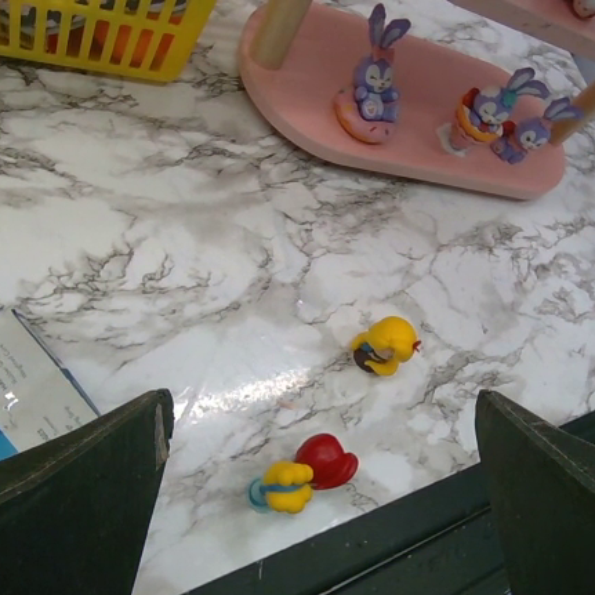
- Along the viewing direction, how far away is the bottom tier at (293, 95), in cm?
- 46 cm
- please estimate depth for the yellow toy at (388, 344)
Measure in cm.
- 39 cm
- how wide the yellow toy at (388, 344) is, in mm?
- 33 mm
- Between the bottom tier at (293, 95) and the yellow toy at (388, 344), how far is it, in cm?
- 24 cm
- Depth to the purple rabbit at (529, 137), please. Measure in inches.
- 21 in
